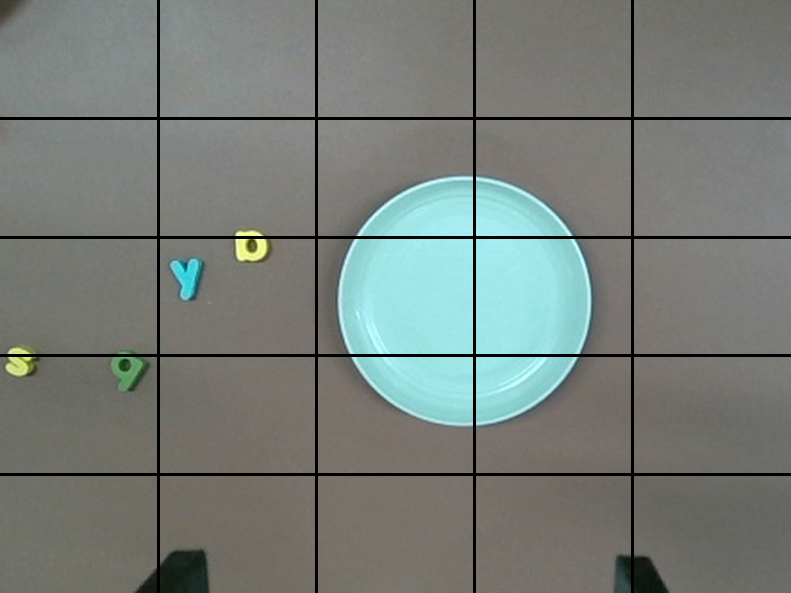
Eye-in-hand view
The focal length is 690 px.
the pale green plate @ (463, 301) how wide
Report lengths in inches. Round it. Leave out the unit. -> 8
